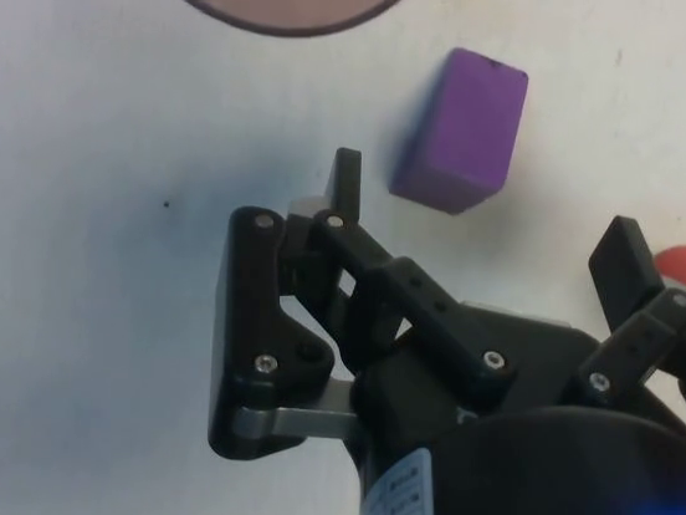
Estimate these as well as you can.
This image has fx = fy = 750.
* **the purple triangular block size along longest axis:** 5.7 cm
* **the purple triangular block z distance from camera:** 24.5 cm
